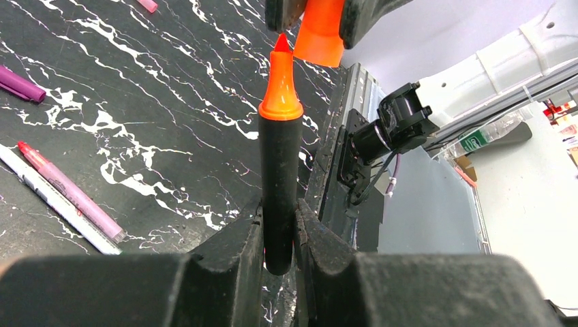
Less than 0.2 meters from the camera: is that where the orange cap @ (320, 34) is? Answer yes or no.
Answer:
Yes
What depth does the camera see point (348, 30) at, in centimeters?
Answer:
~7.6 centimeters
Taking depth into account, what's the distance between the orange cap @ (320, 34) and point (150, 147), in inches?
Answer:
~9.8 inches
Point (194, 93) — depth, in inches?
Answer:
~14.2 inches
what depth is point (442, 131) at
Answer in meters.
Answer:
~0.760 meters
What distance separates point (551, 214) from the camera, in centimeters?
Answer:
~207.2 centimeters
